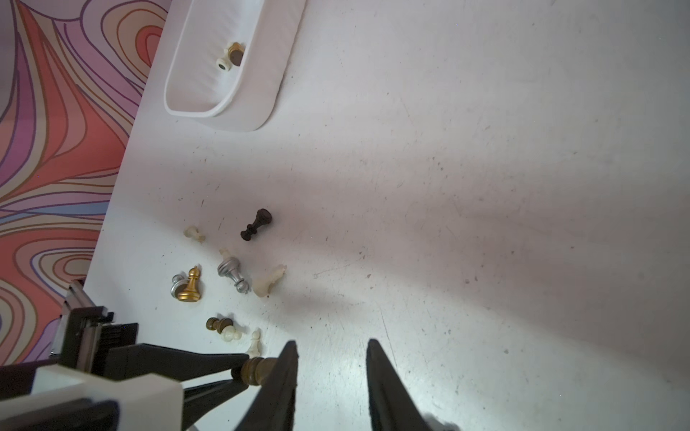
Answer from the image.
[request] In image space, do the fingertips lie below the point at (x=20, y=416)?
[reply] No.
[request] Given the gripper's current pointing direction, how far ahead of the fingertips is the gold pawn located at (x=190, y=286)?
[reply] 17.7 centimeters.
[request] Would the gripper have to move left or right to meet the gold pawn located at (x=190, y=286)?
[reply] Left, that's it.
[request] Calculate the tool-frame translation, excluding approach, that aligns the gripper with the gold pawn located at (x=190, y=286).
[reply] Go 18.6 centimeters to the left and 12.9 centimeters down.
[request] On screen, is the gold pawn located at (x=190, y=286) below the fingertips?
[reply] No.
